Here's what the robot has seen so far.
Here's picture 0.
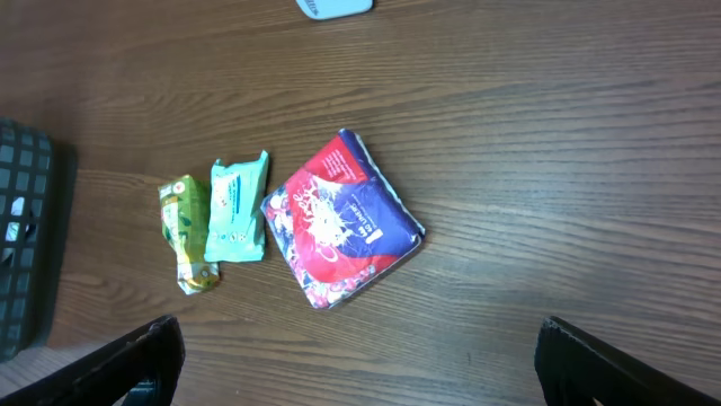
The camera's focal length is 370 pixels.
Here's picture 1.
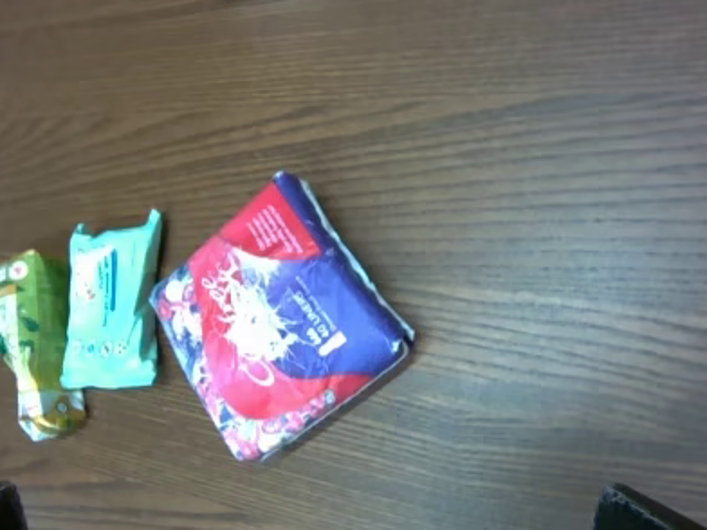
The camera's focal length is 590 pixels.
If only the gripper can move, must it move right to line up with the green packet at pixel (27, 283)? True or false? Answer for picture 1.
false

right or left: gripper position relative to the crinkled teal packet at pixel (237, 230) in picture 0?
right

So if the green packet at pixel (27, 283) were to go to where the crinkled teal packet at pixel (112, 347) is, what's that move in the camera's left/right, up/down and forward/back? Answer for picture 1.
right 7.2 cm, down 4.6 cm, back 2.1 cm

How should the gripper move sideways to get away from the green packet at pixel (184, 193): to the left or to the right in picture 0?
right

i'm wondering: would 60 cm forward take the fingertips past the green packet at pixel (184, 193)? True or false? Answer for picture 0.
true

